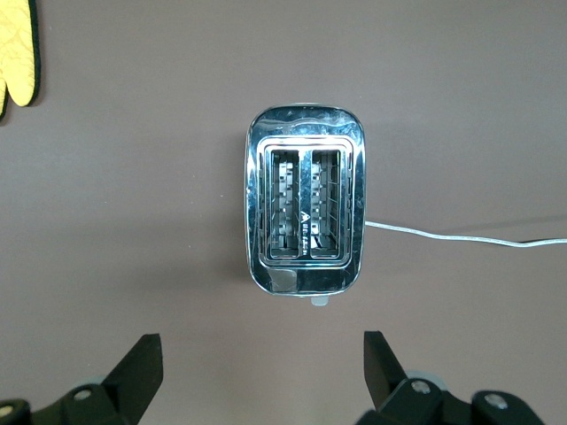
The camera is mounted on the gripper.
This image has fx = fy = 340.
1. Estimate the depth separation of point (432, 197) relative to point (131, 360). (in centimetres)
49.2 cm.
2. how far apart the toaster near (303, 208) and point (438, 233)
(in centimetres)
32.2 cm.
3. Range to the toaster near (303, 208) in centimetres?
43.7 cm.
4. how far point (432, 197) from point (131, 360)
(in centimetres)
59.4 cm.
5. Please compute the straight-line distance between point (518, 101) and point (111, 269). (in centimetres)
79.2 cm.
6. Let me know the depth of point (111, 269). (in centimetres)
63.0 cm.
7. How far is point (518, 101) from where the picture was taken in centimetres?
59.6 cm.
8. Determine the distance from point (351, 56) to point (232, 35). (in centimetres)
20.6 cm.
